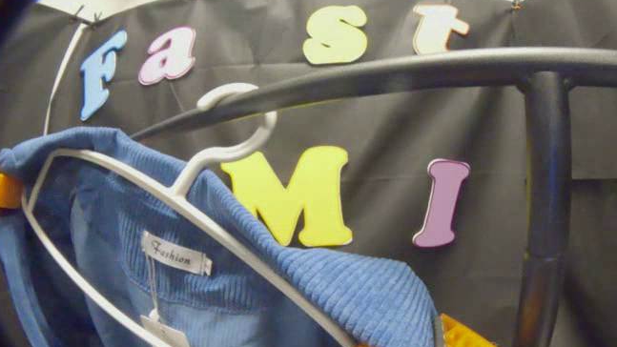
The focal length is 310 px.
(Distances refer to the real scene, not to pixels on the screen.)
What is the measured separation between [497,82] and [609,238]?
2.167 ft

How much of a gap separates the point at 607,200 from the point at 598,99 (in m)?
0.286

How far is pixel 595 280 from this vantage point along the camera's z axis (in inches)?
16.73

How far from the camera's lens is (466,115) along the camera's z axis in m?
0.797

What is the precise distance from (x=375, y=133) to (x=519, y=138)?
18.21 inches

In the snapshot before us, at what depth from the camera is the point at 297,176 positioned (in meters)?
0.811

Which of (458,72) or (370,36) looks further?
(370,36)

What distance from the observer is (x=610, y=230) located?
40.2cm

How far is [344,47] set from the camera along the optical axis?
2.807ft

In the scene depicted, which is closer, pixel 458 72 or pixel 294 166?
pixel 458 72

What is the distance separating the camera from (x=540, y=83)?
0.317 feet

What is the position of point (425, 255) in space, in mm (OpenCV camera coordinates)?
(314, 256, 761)

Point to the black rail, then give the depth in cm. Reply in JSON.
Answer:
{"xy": [420, 74], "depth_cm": 13.8}

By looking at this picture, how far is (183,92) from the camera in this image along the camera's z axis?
88.0 cm

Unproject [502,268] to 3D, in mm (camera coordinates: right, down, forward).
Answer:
(557, 323, 723)

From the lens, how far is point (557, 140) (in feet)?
0.302

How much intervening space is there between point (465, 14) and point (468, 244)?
2.941ft

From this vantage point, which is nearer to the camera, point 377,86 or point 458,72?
point 458,72
